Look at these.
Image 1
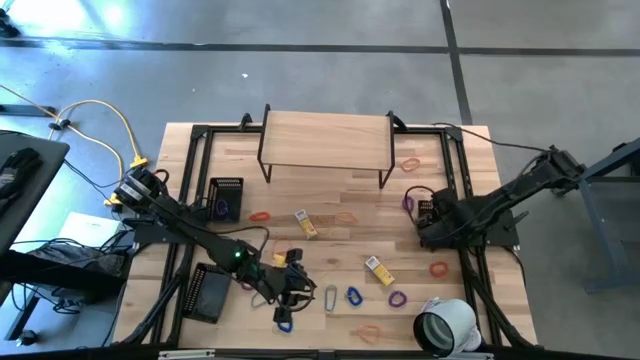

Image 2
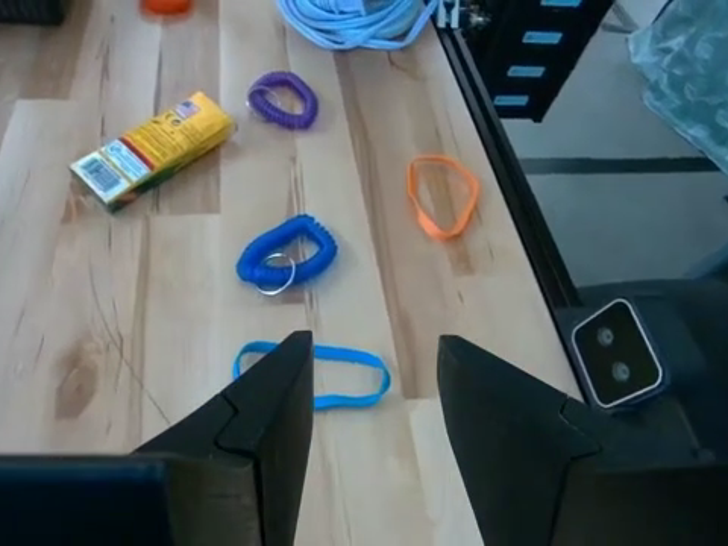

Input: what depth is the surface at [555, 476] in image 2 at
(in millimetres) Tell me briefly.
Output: I'd estimate 62 millimetres.
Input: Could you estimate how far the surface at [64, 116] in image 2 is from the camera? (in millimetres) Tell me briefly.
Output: Estimated at 309 millimetres.
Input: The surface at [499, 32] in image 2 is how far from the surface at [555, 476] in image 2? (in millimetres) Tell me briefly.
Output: Approximately 593 millimetres.
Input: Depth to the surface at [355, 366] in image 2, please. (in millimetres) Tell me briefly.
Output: About 249 millimetres from the camera.
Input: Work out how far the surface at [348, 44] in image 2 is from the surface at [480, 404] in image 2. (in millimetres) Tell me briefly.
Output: It's about 368 millimetres.
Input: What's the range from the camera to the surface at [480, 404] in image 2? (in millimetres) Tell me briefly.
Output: Roughly 84 millimetres.
